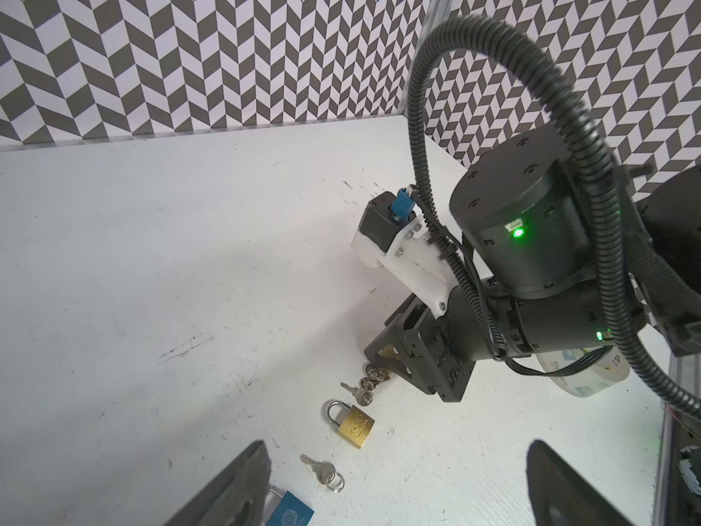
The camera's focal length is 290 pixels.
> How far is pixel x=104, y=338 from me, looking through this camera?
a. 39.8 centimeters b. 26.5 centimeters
b
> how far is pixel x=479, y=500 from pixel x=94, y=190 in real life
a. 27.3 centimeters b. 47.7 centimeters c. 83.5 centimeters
b
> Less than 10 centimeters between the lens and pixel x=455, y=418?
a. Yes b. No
b
